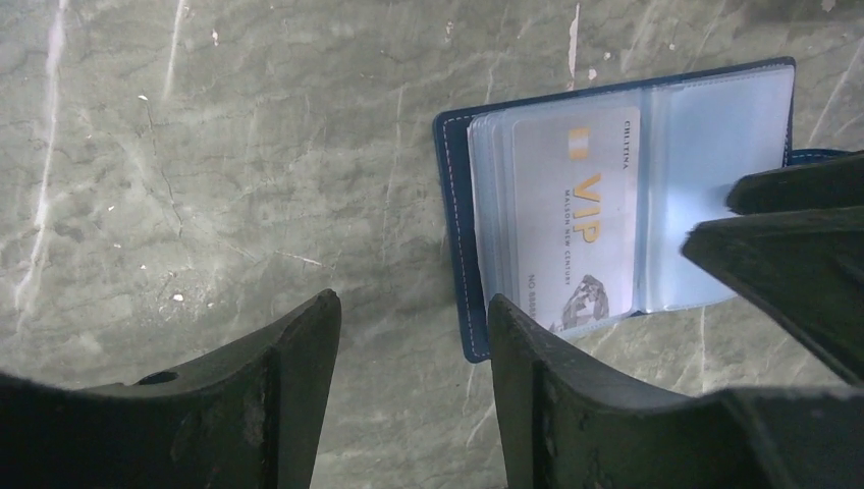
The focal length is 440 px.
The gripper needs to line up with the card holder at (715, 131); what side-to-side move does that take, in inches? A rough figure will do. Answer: right: 5 inches
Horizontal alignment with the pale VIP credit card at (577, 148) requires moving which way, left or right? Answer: right
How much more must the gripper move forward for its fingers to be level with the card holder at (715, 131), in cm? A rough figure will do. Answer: 6 centimeters
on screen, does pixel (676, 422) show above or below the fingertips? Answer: below
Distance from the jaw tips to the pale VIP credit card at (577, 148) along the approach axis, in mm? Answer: 49 millimeters
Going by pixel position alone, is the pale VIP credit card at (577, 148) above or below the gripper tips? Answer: above
